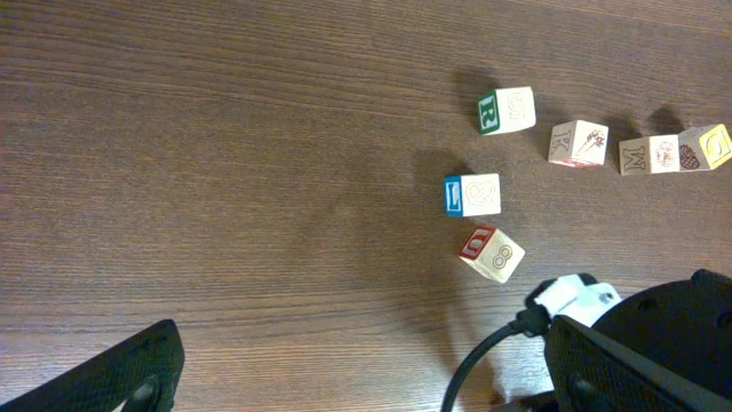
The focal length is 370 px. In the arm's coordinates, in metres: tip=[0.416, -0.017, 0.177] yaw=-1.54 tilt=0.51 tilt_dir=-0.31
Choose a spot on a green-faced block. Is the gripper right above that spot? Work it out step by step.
Green-faced block: at (488, 120)
Where the gripper would land: (318, 256)
Error right in the image: about 0.127 m
Error up in the image: about 0.106 m
Image right, in the arm's axes = (cos(yaw), sin(yaw)) = (cos(-1.54), sin(-1.54)) = (0.031, -1.000)
Image up, in the arm's axes = (-sin(yaw), cos(yaw)) = (1.000, 0.031)
Move = error right * image right + error up * image up = 0.127 * (0.031, -1.000) + 0.106 * (1.000, 0.031) = (0.110, -0.124) m
Goal = tip + move = (0.416, -0.017) + (0.110, -0.124) = (0.526, -0.141) m
Distance to move = sqrt(0.110^2 + (-0.124)^2) = 0.166 m
Lined up (within 0.02 m)? 0.166 >= 0.02, so no
